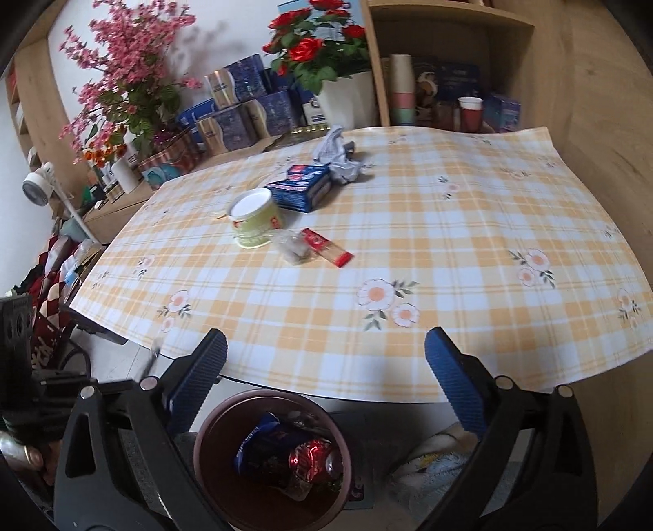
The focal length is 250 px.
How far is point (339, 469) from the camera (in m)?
0.343
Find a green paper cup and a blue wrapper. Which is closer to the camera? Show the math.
Green paper cup: at (255, 221), depth ≈ 32.7 cm
Blue wrapper: at (261, 441), depth ≈ 36.6 cm
Comparison: 32.7 < 36.6
Closer: green paper cup
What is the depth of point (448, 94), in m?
0.627
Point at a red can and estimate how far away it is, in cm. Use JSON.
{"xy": [312, 458], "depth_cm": 37.0}
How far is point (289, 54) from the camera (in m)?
0.418
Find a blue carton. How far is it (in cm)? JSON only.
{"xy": [300, 188], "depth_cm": 36.3}
